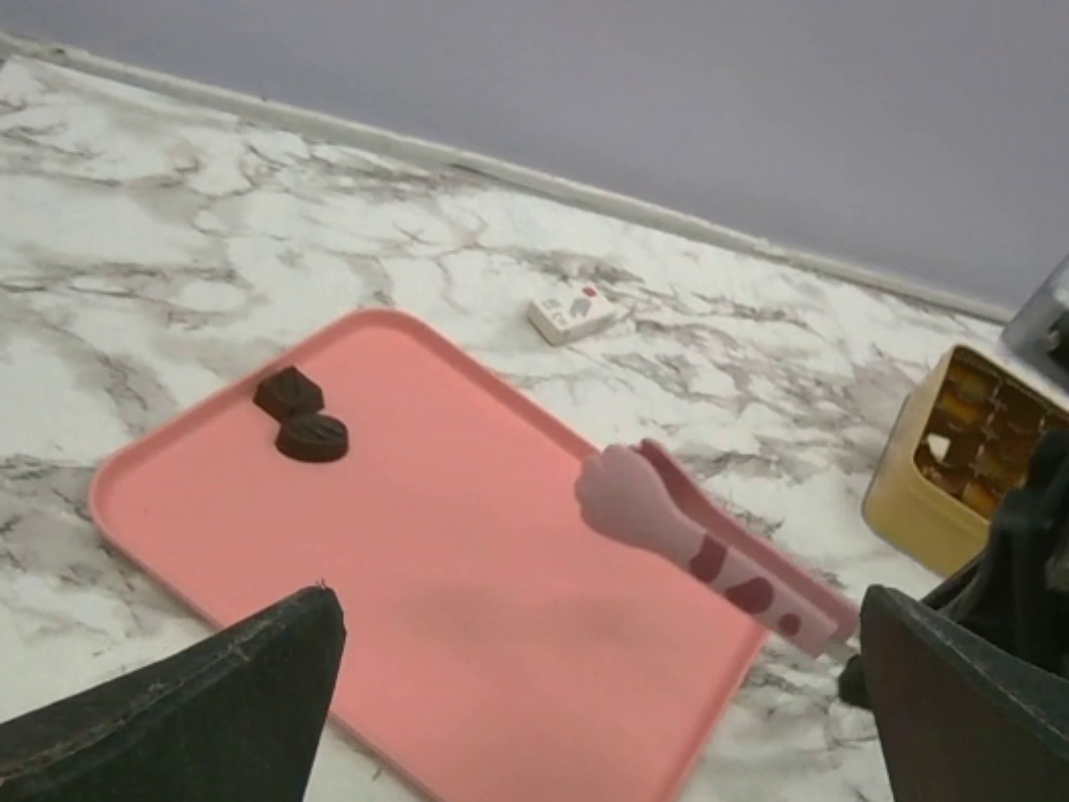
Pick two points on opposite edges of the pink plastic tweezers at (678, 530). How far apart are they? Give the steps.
Physical span: about 11.9 cm
Edges: (590, 458), (824, 650)
Span in pixels = sqrt((824 - 590)^2 + (650 - 458)^2) = 303 px
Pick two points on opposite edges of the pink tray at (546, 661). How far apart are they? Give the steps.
Physical span: about 30.9 cm
Edges: (223, 392), (690, 766)
Span in pixels = sqrt((690 - 223)^2 + (766 - 392)^2) = 598 px
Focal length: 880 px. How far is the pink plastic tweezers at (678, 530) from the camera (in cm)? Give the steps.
Depth = focal length * physical span / span in pixels = 880 * 11.9 / 303 = 34.6 cm
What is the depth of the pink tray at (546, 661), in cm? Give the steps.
Depth = focal length * physical span / span in pixels = 880 * 30.9 / 598 = 45.5 cm
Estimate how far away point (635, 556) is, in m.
0.499
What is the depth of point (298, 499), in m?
0.441
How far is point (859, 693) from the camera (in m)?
0.336
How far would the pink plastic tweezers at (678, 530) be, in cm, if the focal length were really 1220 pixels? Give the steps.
Depth = focal length * physical span / span in pixels = 1220 * 11.9 / 303 = 47.9 cm
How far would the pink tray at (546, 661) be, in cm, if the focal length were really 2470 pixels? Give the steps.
Depth = focal length * physical span / span in pixels = 2470 * 30.9 / 598 = 127.6 cm
